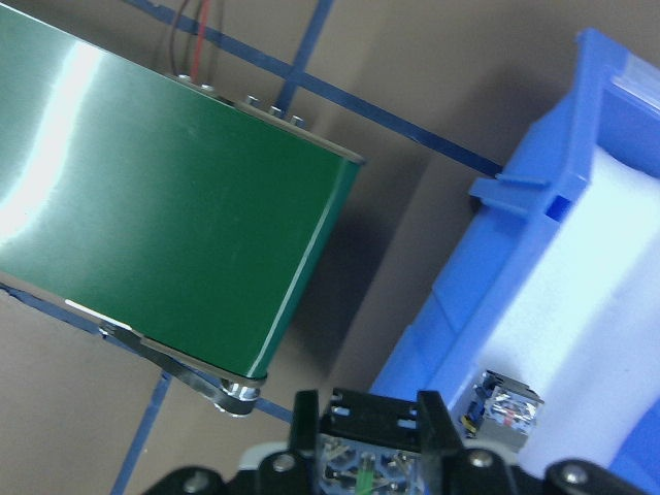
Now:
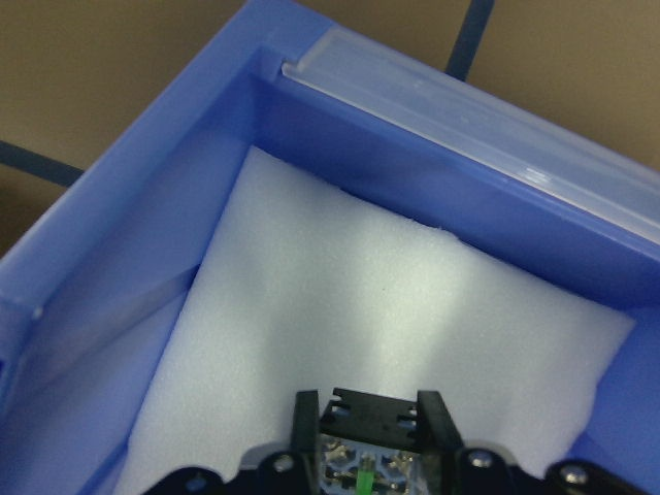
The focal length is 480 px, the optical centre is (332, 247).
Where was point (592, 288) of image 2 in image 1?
out of view
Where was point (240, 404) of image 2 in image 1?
hidden
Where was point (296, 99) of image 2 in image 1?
[616, 96]
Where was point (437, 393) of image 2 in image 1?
on the gripper
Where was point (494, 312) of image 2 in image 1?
out of view
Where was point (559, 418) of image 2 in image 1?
out of view
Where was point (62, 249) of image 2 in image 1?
[585, 161]
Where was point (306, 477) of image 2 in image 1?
on the gripper
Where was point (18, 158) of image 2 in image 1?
[375, 114]
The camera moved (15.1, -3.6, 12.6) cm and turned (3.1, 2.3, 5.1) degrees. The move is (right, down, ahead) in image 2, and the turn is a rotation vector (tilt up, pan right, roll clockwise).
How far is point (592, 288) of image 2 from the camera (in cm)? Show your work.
Match in image 1: out of view, so can't triangulate
Depth ≈ 19.1 cm
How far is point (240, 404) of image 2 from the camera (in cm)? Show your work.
Match in image 1: hidden, so can't triangulate
Depth ≈ 19.9 cm
